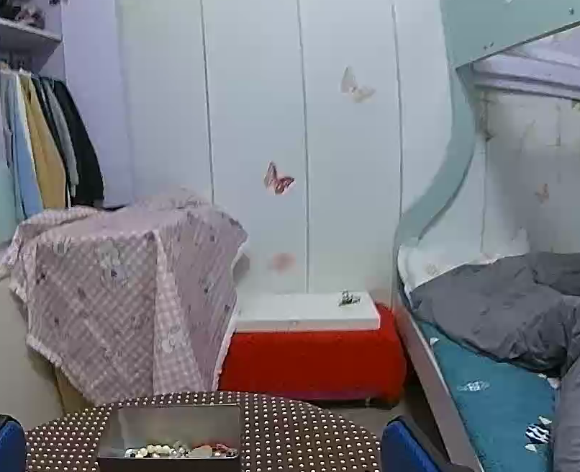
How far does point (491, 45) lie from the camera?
4.280 ft

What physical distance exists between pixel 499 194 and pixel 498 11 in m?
0.86

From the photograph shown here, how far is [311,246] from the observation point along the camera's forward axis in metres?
1.91

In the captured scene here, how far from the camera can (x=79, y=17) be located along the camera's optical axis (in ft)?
5.28

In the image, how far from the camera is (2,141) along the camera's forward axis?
1.23 metres

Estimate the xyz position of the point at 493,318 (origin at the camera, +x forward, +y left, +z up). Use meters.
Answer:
(1.298, -0.657, -0.234)

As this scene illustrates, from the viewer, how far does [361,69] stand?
1.76 metres

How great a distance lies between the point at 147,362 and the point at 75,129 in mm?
977

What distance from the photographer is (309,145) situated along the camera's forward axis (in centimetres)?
182.5

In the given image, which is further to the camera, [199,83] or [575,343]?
[199,83]

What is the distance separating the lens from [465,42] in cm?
152.5

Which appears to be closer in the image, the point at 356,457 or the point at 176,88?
the point at 356,457

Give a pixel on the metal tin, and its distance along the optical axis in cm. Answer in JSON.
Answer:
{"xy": [169, 463], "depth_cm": 36.5}

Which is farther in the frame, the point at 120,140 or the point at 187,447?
the point at 120,140

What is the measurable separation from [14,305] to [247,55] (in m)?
1.31

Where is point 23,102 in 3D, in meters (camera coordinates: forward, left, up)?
(1.268, 0.870, 0.486)

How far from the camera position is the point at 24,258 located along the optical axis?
3.729ft

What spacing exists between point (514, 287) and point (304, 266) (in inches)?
35.09
